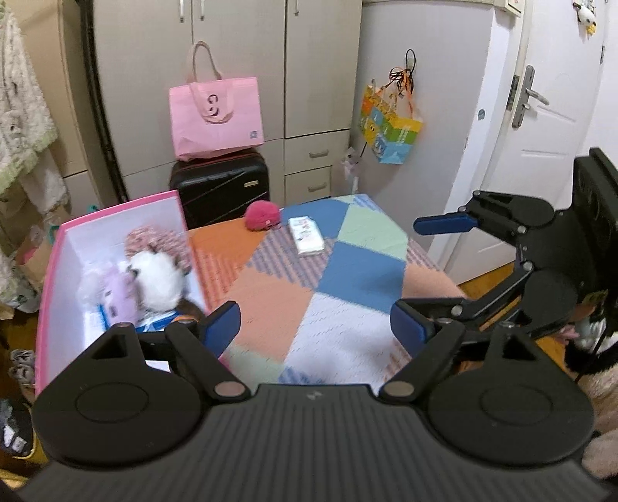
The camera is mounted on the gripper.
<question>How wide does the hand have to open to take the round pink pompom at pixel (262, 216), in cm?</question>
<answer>Around 6.5 centimetres.</answer>
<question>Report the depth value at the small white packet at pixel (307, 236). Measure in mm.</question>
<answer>Around 471 millimetres.</answer>
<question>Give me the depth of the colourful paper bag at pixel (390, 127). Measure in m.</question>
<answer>Around 0.907 metres.</answer>
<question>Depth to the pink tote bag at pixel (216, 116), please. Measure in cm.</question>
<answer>Around 88.8 centimetres.</answer>
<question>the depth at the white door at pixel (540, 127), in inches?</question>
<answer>Around 30.1 inches.</answer>
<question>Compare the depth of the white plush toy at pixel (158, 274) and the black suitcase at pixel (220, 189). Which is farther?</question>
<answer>The black suitcase.</answer>
